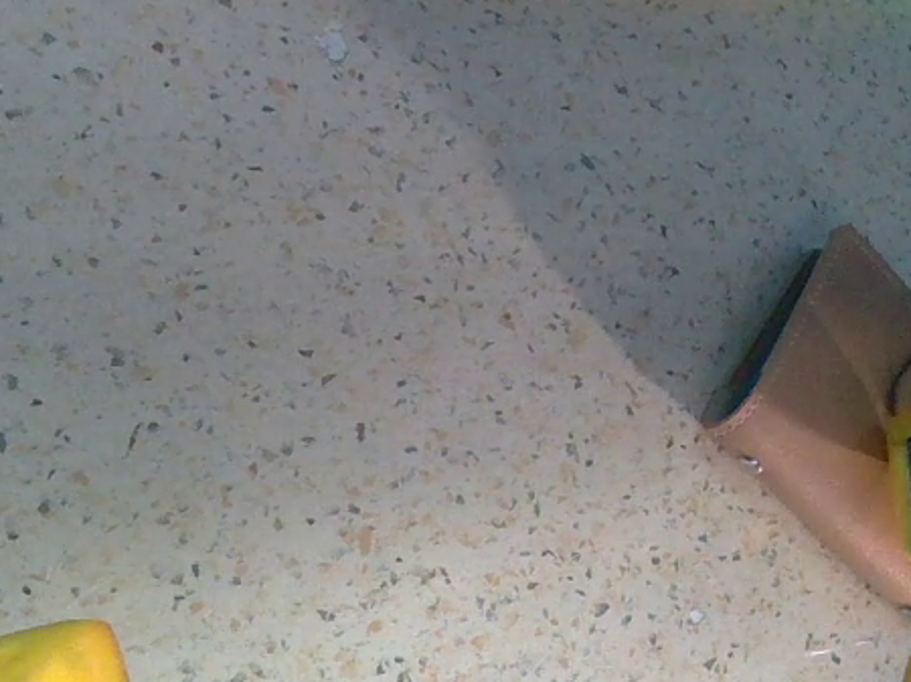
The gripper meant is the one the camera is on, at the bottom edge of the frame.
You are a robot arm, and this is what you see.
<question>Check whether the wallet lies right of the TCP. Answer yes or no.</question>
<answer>Yes.</answer>
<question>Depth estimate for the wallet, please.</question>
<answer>21.7 cm.</answer>
